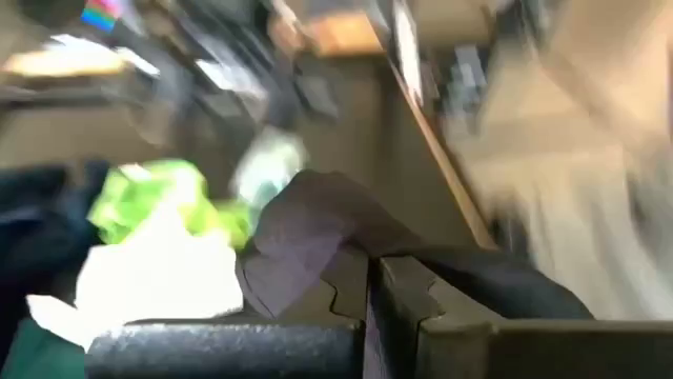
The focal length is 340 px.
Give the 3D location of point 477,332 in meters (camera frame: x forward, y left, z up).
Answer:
(0.042, -0.017, -0.017)

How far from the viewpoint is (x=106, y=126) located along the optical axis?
0.577 meters

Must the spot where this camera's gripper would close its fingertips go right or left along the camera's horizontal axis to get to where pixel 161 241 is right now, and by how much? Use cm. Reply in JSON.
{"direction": "left", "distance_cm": 20.6}

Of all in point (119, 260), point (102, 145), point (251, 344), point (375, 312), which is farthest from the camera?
point (102, 145)

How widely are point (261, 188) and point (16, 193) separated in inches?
12.45

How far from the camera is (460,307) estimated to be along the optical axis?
61mm

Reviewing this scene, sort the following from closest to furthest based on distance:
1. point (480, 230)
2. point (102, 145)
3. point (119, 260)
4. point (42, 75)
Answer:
point (119, 260) → point (480, 230) → point (102, 145) → point (42, 75)

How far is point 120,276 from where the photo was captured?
35.4 centimetres

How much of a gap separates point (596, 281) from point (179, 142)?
63.1 centimetres

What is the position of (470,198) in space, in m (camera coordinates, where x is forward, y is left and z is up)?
(0.478, -0.185, -0.009)

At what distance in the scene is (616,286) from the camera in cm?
42.5

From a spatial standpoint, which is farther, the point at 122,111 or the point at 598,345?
the point at 122,111

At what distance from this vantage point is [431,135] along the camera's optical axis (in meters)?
0.560

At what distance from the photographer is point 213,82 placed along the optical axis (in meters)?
0.279

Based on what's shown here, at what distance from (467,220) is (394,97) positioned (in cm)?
28.3

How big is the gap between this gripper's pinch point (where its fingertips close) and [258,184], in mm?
346

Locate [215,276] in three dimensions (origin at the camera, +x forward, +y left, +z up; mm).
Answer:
(345, 126, -85)

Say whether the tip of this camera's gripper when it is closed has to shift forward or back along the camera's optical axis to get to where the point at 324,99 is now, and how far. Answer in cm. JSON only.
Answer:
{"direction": "forward", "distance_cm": 18.5}

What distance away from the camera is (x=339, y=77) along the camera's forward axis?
2.196 feet

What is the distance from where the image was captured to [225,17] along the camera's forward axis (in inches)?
9.41

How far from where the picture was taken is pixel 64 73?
0.661 metres

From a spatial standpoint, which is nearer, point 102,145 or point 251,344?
point 251,344

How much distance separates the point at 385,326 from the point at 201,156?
1.667 feet

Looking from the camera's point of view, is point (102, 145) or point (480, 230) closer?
point (480, 230)

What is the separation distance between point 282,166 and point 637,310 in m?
0.462

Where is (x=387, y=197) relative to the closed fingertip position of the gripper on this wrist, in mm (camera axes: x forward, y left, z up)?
(367, -58, 12)

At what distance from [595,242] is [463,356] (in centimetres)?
54.9
